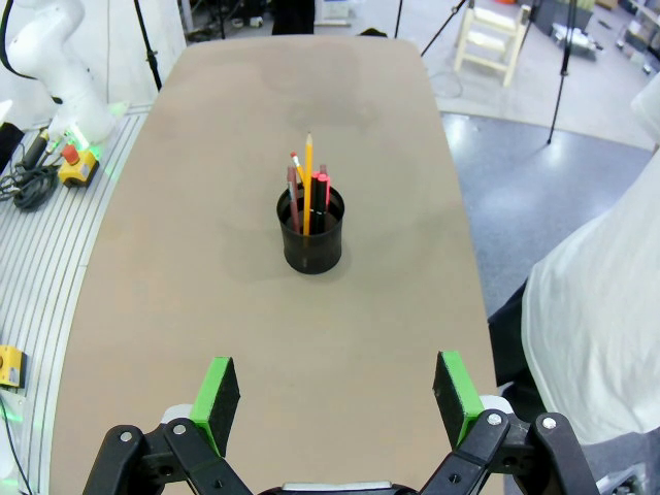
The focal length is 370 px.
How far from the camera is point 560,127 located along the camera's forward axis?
2180 millimetres

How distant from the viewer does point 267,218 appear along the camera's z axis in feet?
1.83

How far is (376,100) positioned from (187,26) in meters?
2.59

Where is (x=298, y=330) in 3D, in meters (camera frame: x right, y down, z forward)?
(-0.042, 0.092, 0.474)

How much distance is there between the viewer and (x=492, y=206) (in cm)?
179.3

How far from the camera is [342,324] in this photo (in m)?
0.48

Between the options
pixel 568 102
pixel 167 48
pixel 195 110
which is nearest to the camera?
pixel 195 110

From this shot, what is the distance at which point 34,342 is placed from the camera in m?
0.57

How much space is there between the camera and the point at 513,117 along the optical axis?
2.18 meters

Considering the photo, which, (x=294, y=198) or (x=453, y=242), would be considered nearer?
(x=294, y=198)

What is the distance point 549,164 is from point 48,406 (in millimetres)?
2516

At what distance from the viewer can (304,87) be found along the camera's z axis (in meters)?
0.72

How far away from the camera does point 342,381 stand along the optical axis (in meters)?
0.44

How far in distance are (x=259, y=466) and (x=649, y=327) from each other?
505mm

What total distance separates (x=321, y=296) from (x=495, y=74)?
8.917ft

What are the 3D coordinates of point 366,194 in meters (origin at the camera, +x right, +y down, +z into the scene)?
(0.056, -0.101, 0.584)

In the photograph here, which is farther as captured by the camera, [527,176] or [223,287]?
[527,176]

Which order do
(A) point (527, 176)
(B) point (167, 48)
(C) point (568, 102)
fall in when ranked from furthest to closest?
(C) point (568, 102) > (A) point (527, 176) > (B) point (167, 48)

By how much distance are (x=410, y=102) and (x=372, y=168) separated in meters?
0.21

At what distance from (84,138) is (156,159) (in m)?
0.38

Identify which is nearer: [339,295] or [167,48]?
[339,295]

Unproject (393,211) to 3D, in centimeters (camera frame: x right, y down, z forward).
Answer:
(9.5, -7.1, 56.8)

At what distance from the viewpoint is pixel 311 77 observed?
2.432ft
